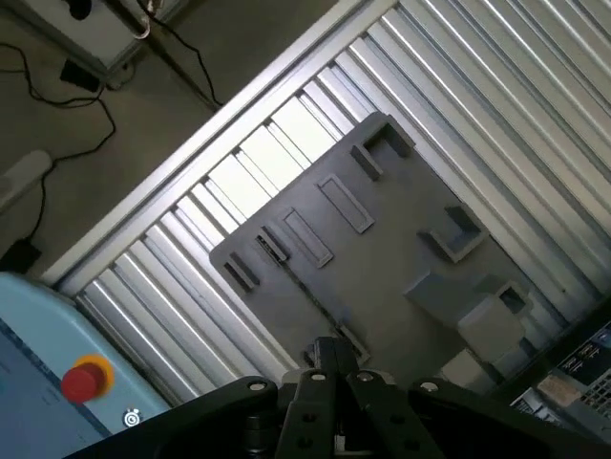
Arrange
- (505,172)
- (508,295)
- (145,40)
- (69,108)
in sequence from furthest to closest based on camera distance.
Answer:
1. (69,108)
2. (145,40)
3. (505,172)
4. (508,295)

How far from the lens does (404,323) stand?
0.34 m

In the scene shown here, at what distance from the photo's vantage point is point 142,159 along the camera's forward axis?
1.18 meters

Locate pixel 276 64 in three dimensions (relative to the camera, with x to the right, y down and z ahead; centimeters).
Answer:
(-2.6, -15.6, 34.5)

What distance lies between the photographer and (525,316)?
34.4 cm

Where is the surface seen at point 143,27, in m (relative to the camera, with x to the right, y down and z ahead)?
(-0.178, -0.228, 0.411)

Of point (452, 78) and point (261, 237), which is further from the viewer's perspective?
point (452, 78)

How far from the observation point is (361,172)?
0.34 meters

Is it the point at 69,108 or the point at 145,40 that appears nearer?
the point at 145,40

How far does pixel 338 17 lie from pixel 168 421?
14.07 inches

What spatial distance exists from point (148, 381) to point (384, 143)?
30.9cm

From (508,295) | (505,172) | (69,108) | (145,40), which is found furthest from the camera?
(69,108)

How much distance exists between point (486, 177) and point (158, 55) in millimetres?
417

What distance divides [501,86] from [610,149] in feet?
0.38

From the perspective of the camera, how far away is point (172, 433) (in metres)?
0.08

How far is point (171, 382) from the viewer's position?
1.156ft

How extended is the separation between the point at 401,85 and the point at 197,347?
308mm

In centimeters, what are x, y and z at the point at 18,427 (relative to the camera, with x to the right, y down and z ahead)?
(-24.8, 16.8, 32.3)

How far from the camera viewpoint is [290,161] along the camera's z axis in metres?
0.35

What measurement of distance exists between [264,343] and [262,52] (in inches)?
39.94

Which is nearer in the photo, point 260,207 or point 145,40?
point 260,207

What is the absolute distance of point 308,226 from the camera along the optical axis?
1.099 ft

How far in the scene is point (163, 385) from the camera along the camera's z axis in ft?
1.16
